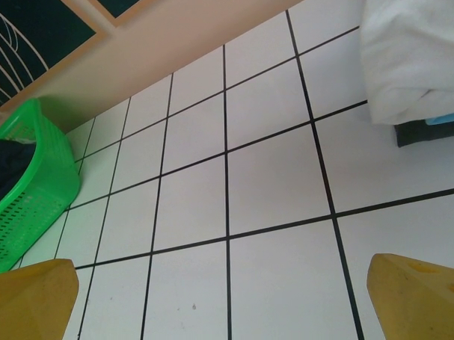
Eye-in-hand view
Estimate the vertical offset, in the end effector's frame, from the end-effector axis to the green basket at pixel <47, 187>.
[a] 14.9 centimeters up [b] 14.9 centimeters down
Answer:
b
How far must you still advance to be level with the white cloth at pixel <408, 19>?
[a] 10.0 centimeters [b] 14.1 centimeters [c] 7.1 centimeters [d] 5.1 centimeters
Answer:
b
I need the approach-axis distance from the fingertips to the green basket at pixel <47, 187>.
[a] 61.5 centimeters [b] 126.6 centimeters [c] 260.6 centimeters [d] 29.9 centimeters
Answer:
d
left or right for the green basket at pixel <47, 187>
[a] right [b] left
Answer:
b
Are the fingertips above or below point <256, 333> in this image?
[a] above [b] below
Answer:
a
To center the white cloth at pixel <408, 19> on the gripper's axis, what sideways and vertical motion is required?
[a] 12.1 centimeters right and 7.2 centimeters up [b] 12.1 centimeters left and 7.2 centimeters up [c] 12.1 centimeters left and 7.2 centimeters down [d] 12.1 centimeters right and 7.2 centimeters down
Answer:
a
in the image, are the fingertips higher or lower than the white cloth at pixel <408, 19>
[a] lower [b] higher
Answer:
a
